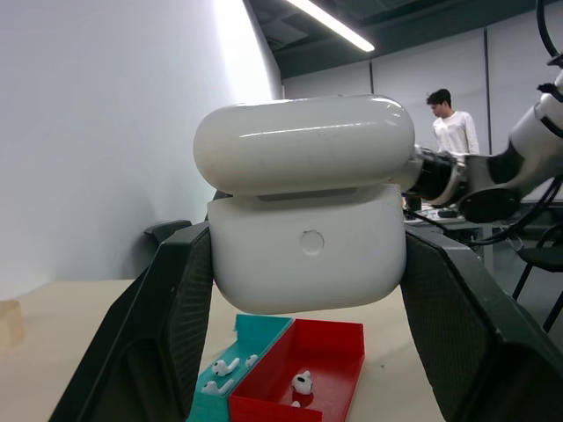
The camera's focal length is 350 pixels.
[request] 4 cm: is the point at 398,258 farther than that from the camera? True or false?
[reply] True.
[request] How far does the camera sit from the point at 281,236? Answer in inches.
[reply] 3.4 in.
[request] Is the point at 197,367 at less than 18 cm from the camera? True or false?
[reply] True.
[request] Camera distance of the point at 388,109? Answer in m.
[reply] 0.078 m.
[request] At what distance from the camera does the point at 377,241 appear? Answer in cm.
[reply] 8.5 cm.
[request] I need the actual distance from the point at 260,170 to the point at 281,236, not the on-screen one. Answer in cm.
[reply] 1.8 cm.
